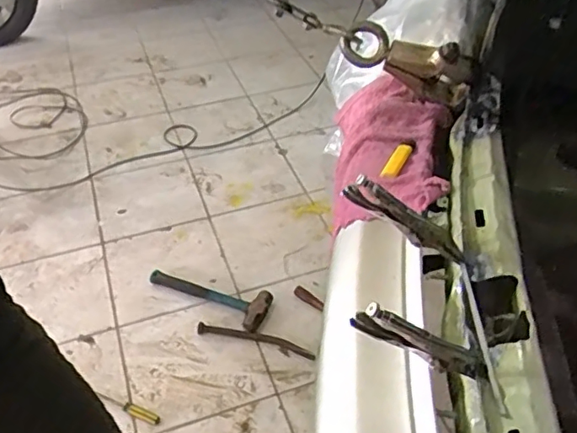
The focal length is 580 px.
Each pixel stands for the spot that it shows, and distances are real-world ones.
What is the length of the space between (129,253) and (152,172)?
0.386m

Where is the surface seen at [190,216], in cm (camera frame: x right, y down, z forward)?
(-28.6, -0.1, 170.1)

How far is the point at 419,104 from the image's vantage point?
898 millimetres

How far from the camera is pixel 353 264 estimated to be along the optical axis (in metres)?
0.749

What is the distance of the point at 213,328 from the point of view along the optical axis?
141.3cm

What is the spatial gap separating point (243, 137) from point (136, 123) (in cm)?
41.2

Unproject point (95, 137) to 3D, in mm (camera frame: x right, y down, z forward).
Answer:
(-688, -281, 2068)

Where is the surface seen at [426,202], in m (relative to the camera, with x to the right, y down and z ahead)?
(0.173, -0.017, 0.727)

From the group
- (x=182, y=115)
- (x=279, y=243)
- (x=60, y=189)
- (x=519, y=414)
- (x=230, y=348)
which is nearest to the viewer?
(x=519, y=414)

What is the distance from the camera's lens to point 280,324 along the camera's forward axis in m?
1.435

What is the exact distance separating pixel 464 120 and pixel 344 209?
0.732ft

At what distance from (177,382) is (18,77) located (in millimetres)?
1707

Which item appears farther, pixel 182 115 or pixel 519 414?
pixel 182 115

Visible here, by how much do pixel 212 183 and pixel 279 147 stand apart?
284 mm

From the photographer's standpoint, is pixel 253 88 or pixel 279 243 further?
pixel 253 88

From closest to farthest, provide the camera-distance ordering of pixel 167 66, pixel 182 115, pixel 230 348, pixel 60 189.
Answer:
pixel 230 348 < pixel 60 189 < pixel 182 115 < pixel 167 66

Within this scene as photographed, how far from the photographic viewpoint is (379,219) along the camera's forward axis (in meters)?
0.746

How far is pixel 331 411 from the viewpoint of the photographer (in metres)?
0.667

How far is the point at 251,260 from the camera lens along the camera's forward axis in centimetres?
160.0

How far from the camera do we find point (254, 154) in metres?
1.951

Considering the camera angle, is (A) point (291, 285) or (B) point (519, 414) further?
(A) point (291, 285)

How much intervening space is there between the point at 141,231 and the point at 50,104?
0.873 metres

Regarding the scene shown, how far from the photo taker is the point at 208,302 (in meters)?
1.461
